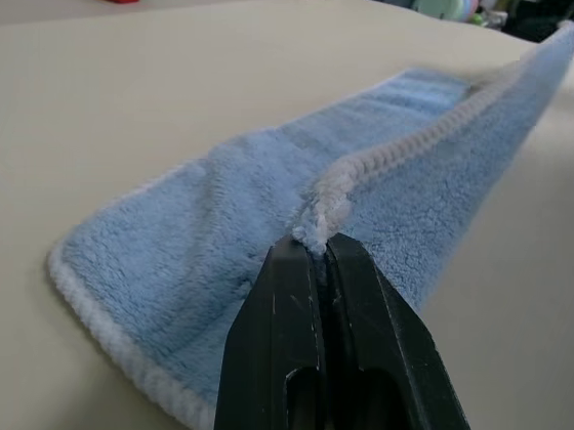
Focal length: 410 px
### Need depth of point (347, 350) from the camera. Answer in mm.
62

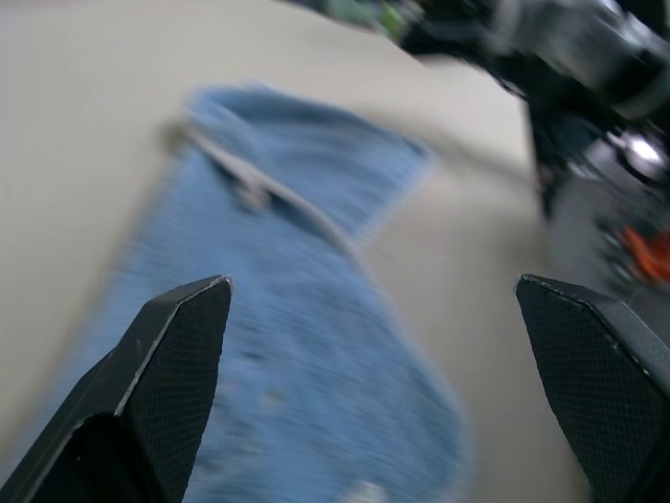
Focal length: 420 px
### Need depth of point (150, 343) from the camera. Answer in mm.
66

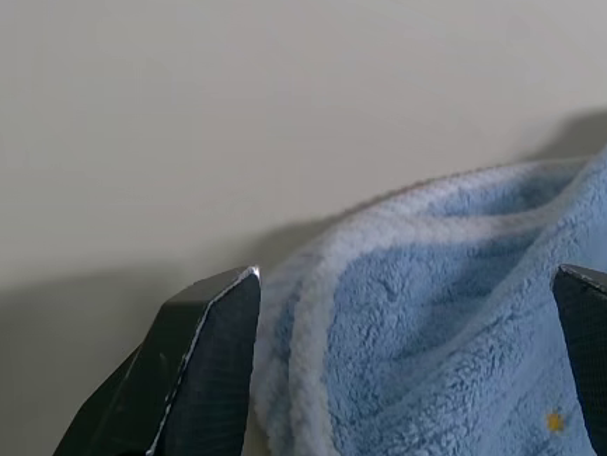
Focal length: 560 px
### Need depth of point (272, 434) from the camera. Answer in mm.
102

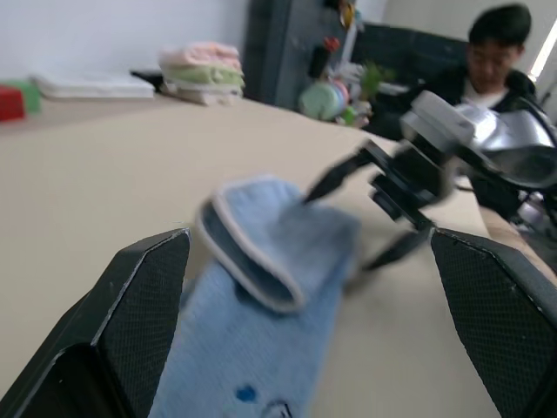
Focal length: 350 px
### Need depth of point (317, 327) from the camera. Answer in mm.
218

